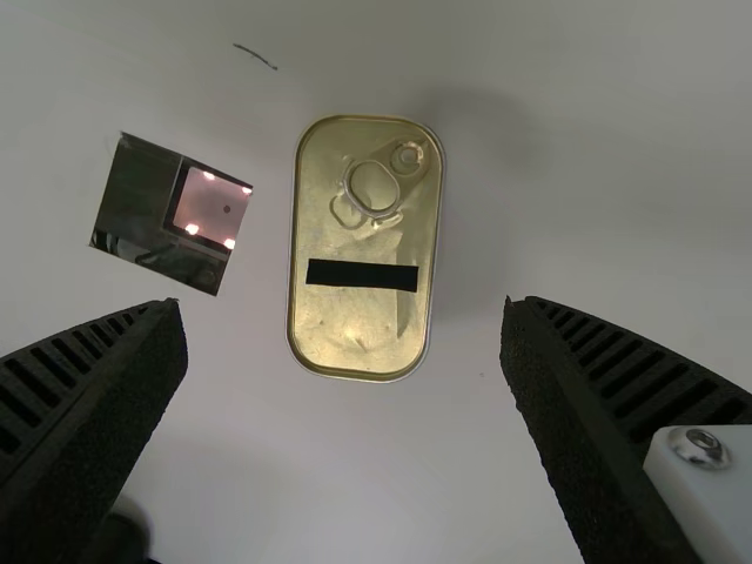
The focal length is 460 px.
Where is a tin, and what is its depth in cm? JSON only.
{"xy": [363, 316], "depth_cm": 17.9}
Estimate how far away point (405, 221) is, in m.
0.17
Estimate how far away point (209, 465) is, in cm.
25.0
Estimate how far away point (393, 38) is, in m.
0.21
